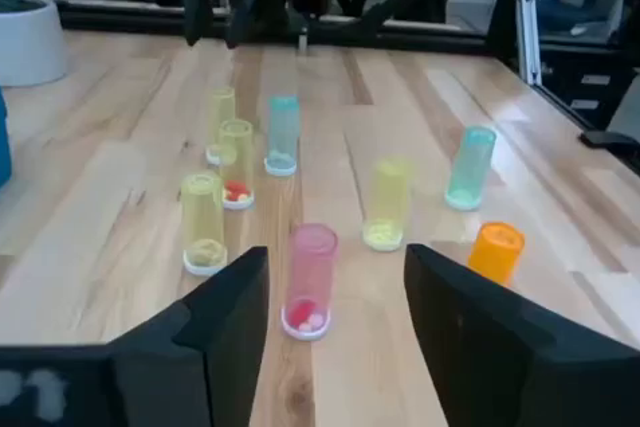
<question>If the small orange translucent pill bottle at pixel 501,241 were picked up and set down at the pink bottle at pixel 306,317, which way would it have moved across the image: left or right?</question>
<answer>Left</answer>
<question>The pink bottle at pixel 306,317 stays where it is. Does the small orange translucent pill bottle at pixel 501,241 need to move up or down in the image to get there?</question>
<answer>Down</answer>
